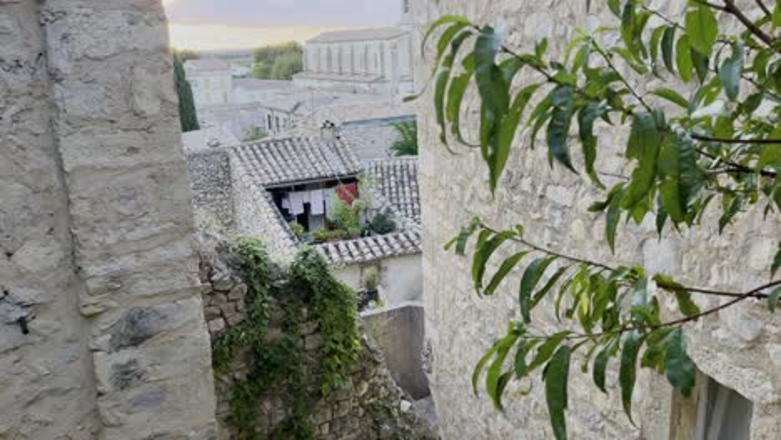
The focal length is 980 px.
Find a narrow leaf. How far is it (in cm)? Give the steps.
Position in the image: (644, 159)
Endpoints: (633, 207), (648, 114)
Span in the image = sqrt((648 - 633)^2 + (207 - 114)^2) = 94 px
Real span ≈ 9.1 cm
Distance from the camera = focal length * real span / span in the image = 980 * 9.1 / 94 = 94.9 cm
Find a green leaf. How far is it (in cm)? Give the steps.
Position in the image: (491, 97)
Endpoints: (488, 27), (494, 189)
Span in the image = sqrt((494 - 488)^2 + (189 - 27)^2) = 162 px
Real span ≈ 15.4 cm
Distance from the camera = focal length * real span / span in the image = 980 * 15.4 / 162 = 93.2 cm
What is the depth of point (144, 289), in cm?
109.2
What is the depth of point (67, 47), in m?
1.065
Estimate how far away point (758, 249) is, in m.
1.105
